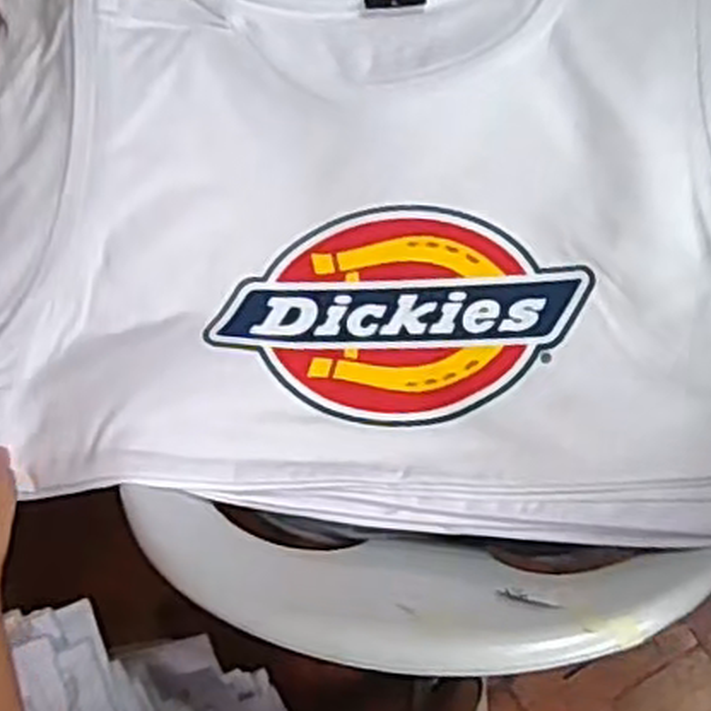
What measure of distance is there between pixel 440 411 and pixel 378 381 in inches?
1.71

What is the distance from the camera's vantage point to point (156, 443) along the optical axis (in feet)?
1.924

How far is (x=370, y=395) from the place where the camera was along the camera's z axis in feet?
2.013

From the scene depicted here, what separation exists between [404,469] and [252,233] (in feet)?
0.593

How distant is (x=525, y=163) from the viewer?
0.606 meters

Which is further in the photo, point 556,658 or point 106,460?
point 106,460

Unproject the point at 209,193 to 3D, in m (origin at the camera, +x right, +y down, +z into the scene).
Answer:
(-0.092, -0.102, 0.640)

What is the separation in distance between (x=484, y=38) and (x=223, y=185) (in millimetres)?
189

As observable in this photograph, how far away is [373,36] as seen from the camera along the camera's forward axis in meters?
0.644

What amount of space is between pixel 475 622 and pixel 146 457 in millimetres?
217

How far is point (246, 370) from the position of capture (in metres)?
0.619

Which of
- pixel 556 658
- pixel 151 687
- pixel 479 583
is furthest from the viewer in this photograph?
pixel 151 687

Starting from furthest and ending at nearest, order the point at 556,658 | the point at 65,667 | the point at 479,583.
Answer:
the point at 65,667 → the point at 479,583 → the point at 556,658

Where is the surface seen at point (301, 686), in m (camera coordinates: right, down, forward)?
(-0.065, 0.405, 1.194)

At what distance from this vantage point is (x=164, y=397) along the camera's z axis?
1.971 ft

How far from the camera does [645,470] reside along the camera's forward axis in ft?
1.800

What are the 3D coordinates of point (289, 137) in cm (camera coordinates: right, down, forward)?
(-4.1, -13.8, 64.0)

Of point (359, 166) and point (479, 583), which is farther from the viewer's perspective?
point (359, 166)

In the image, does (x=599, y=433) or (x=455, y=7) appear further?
(x=455, y=7)

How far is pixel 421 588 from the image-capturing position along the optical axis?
0.530 m

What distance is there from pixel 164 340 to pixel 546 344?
23.4 centimetres

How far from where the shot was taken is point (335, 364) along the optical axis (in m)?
0.624

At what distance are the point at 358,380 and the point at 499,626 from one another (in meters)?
0.191
